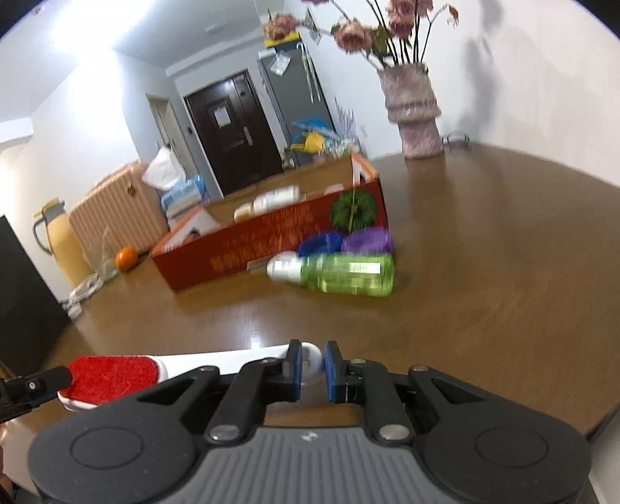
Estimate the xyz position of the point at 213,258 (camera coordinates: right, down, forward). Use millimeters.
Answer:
(-129, -29, 365)

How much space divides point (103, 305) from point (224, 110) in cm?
463.6

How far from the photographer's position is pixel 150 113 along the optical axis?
105.80 inches

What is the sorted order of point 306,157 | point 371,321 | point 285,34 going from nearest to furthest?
point 371,321
point 285,34
point 306,157

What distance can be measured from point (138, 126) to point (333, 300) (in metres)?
3.282

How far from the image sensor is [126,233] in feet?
2.122

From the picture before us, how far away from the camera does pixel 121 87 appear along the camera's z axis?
2.050 meters

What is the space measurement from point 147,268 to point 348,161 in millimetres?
493

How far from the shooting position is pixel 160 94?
304.4cm

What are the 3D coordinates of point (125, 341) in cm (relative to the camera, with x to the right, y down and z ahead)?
(-25.5, 8.4, 33.1)

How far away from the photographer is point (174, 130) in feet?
11.331

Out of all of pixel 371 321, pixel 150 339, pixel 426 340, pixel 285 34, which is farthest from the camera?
pixel 285 34

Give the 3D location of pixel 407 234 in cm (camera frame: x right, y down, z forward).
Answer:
(11.2, -5.3, 32.4)

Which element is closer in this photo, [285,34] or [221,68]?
[285,34]

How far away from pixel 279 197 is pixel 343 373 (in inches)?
17.11

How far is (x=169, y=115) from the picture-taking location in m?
3.341

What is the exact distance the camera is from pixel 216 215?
562 mm

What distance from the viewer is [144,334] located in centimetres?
32.9

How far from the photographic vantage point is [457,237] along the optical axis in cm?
28.5

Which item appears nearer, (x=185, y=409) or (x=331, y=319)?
(x=185, y=409)

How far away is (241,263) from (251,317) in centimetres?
11.0

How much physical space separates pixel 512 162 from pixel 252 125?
462.1 cm
